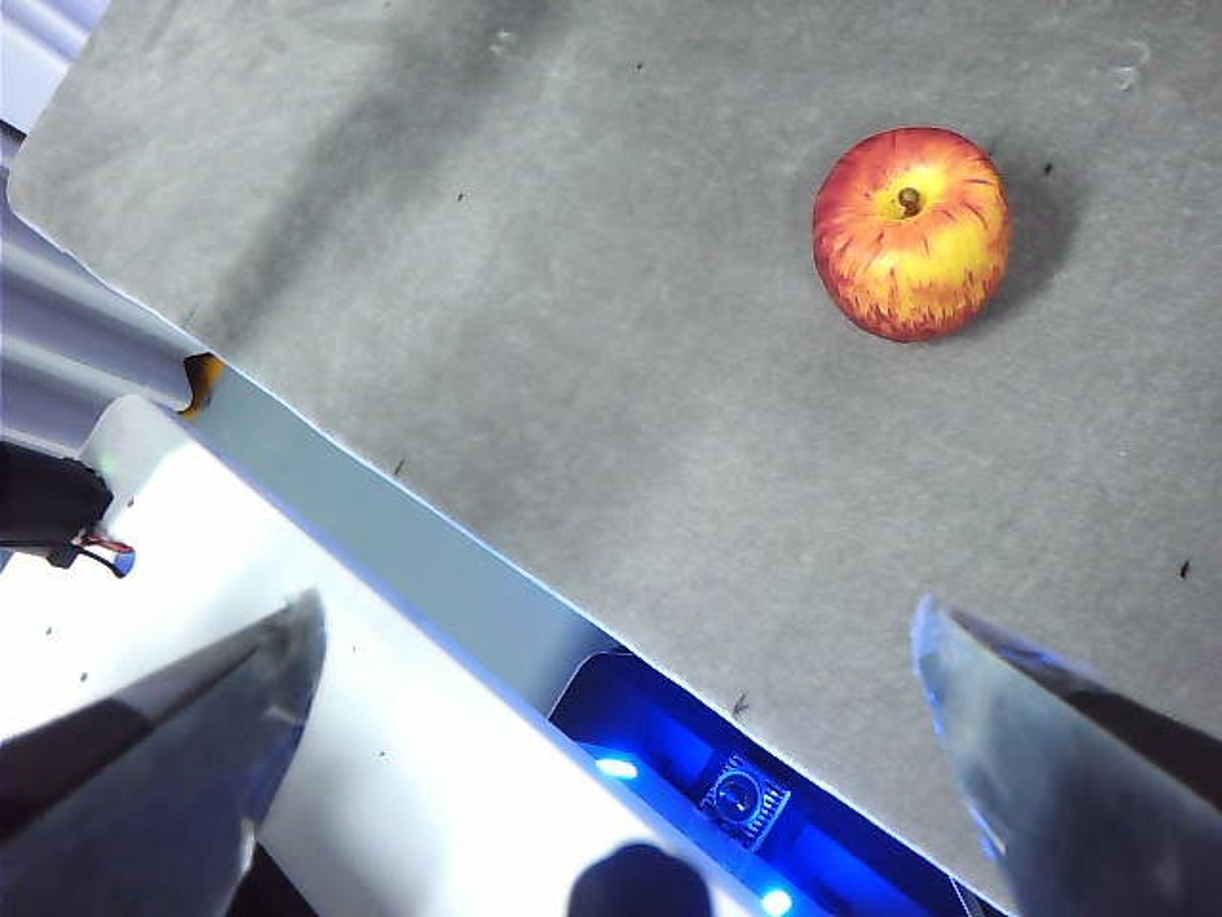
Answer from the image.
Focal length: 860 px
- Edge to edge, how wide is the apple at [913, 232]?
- Around 0.067 m across.
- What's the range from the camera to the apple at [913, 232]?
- 0.297 m.
